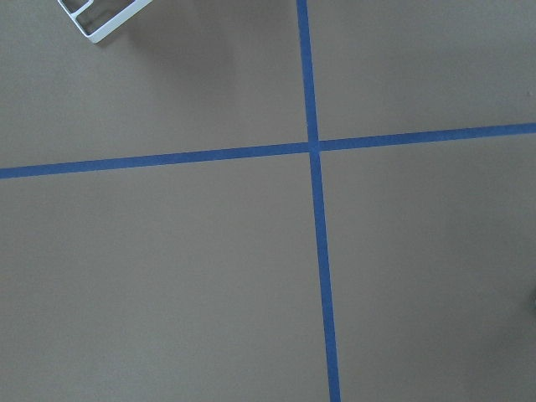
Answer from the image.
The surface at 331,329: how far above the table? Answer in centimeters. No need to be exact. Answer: 0cm
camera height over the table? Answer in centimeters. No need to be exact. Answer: 37cm
